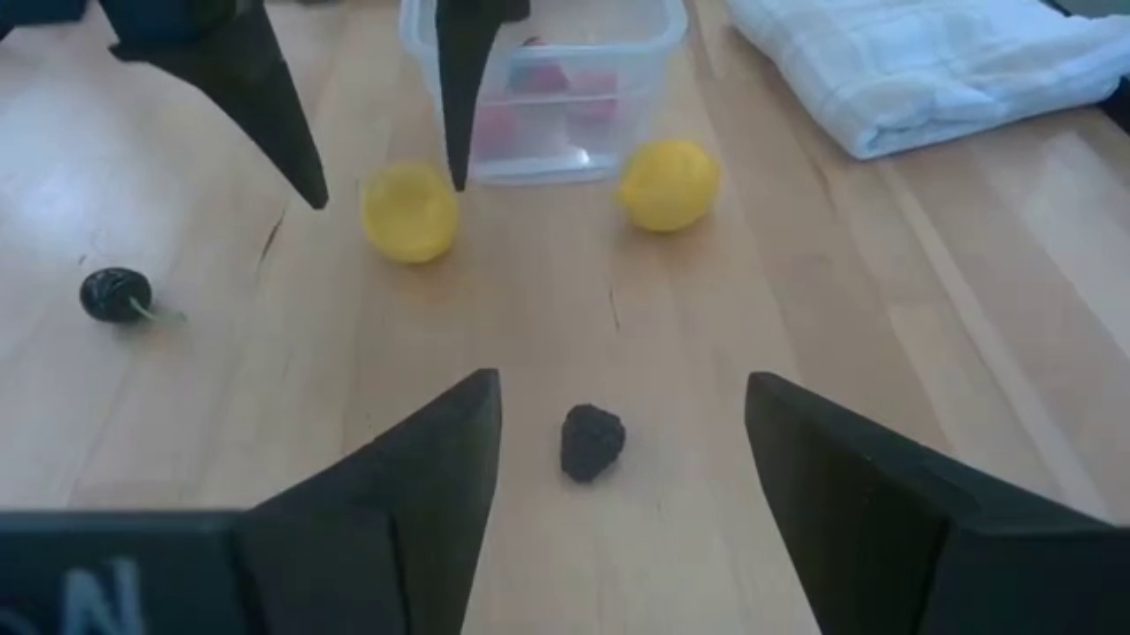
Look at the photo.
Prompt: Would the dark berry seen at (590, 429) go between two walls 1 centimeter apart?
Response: no

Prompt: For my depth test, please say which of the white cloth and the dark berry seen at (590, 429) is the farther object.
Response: the white cloth

